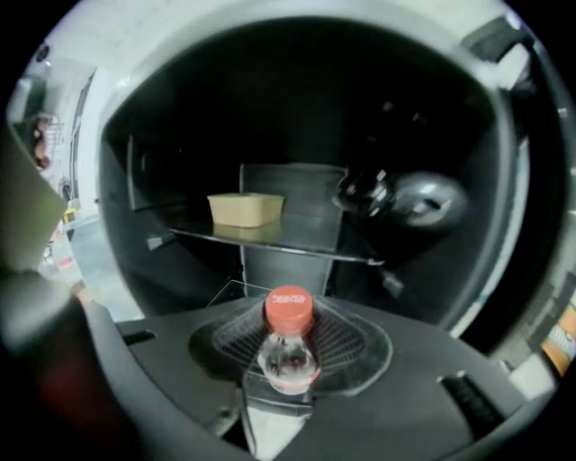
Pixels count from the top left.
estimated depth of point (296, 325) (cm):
7.4
